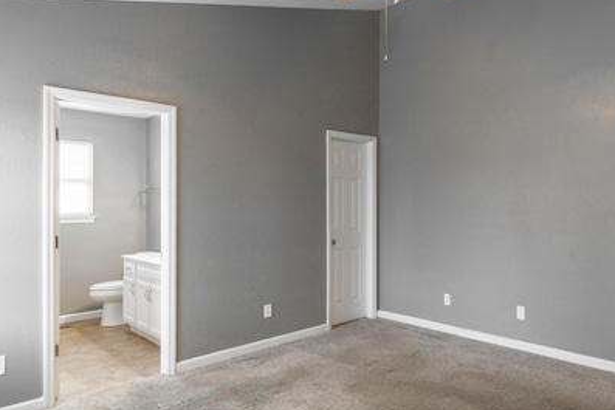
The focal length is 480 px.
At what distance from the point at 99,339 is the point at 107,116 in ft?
8.43

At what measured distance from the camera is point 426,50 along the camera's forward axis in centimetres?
487

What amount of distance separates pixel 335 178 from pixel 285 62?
1.29 metres

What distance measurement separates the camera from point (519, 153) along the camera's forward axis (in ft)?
13.4

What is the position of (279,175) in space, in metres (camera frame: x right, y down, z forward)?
(-0.23, -0.28, 4.53)

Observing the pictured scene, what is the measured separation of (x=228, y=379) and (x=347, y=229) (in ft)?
6.80

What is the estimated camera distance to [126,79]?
12.1ft

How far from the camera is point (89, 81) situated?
11.5 feet

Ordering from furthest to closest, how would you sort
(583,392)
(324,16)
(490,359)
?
1. (324,16)
2. (490,359)
3. (583,392)

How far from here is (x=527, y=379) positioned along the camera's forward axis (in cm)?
344

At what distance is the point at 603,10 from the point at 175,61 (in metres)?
3.41

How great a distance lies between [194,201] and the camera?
4.03 m

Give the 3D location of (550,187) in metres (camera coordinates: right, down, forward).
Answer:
(2.10, -0.14, 3.85)

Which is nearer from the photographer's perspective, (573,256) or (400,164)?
(573,256)

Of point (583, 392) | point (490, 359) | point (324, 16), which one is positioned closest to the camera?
point (583, 392)

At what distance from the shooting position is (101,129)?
6.02 meters

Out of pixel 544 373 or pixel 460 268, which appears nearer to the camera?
pixel 544 373

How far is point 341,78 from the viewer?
500cm

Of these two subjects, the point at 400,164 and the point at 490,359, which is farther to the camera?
the point at 400,164

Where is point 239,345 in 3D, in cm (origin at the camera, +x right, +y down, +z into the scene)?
(-55, 120, 428)

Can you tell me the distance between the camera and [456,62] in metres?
4.59

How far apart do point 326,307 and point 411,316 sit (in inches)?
37.6

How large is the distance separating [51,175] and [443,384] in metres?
3.02
